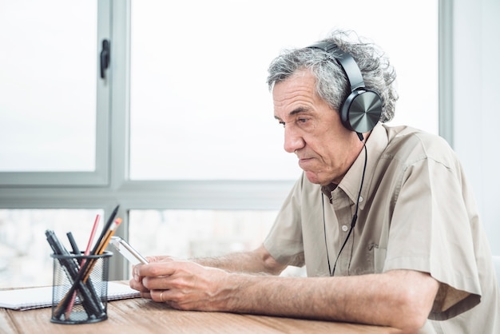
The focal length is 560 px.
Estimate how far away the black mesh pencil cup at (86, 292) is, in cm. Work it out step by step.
Opposite edges: (82, 254), (81, 323)
Real size across the line of sight: about 13.2 cm
Size in the image = sqrt((82 - 81)^2 + (323 - 254)^2) = 69 px
Distance from the camera = focal length * real size / size in the image = 560 * 13.2 / 69 = 107.1 cm
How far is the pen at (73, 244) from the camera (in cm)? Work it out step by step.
Opposite edges: (67, 232), (78, 255)
Real size across the line of sight: about 5.2 cm
Size in the image = sqrt((78 - 67)^2 + (255 - 232)^2) = 25 px
Distance from the camera = focal length * real size / size in the image = 560 * 5.2 / 25 = 116.5 cm
